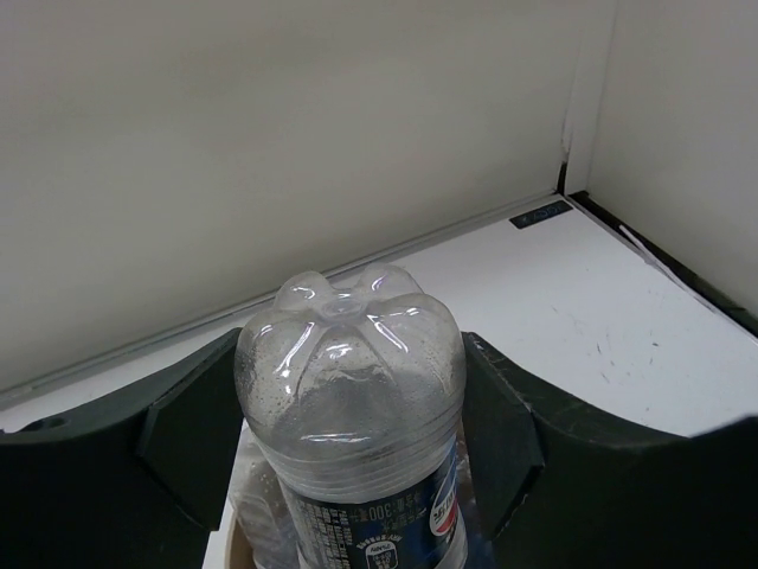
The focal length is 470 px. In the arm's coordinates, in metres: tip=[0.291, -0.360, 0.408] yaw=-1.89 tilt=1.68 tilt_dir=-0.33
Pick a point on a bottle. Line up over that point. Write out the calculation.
Bottle: at (351, 373)
Going straight down, the gripper lands at: (353, 341)
Gap right in the image ≈ 0.003 m
Gap up in the image ≈ -0.026 m
Image right, in the arm's axes = (cos(yaw), sin(yaw)) = (cos(-1.89), sin(-1.89)) = (-0.314, -0.949)
Image up, in the arm's axes = (-sin(yaw), cos(yaw)) = (0.949, -0.314)
Move = gap right × image right + gap up × image up = 0.003 × (-0.314, -0.949) + (-0.026) × (0.949, -0.314) = (-0.026, 0.005) m
Goal = tip + move = (0.291, -0.360) + (-0.026, 0.005) = (0.265, -0.355) m
Distance to move = √((-0.026)² + 0.005²) = 0.026 m
Lined up already (within 0.02 m)? 0.026 ≥ 0.02, so no
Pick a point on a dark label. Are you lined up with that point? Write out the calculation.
Dark label: at (404, 530)
Going straight down, the gripper lands at: (353, 341)
Gap right in the image ≈ 0.013 m
Gap up in the image ≈ -0.049 m
Image right, in the arm's axes = (cos(yaw), sin(yaw)) = (cos(-1.89), sin(-1.89)) = (-0.314, -0.949)
Image up, in the arm's axes = (-sin(yaw), cos(yaw)) = (0.949, -0.314)
Move = gap right × image right + gap up × image up = 0.013 × (-0.314, -0.949) + (-0.049) × (0.949, -0.314) = (-0.051, 0.003) m
Goal = tip + move = (0.291, -0.360) + (-0.051, 0.003) = (0.240, -0.357) m
Distance to move = √((-0.051)² + 0.003²) = 0.051 m
Lined up (within 0.02 m)? 0.051 ≥ 0.02, so no
